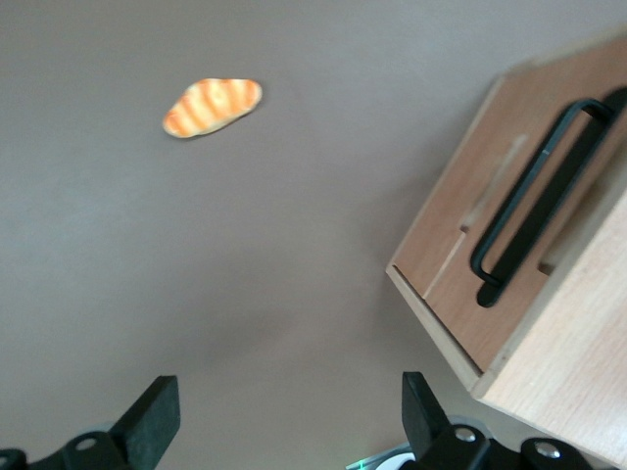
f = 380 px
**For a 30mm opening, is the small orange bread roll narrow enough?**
no

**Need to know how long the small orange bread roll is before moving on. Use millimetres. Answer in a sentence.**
From one end to the other, the small orange bread roll is roughly 139mm.

